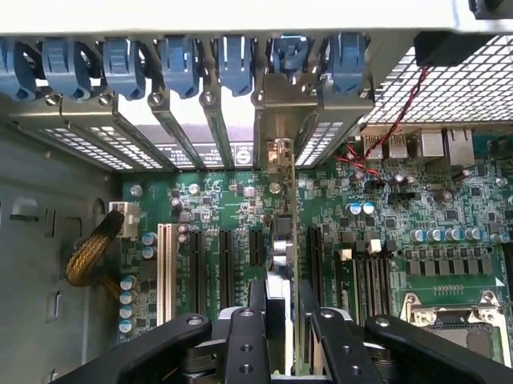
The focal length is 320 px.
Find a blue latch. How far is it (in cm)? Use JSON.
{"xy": [123, 70], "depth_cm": 11.0}
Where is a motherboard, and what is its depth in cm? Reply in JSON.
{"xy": [409, 243], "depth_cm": 22.5}
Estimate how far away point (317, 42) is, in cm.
11.3
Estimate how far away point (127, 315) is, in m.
0.209
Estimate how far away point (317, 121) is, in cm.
13.4
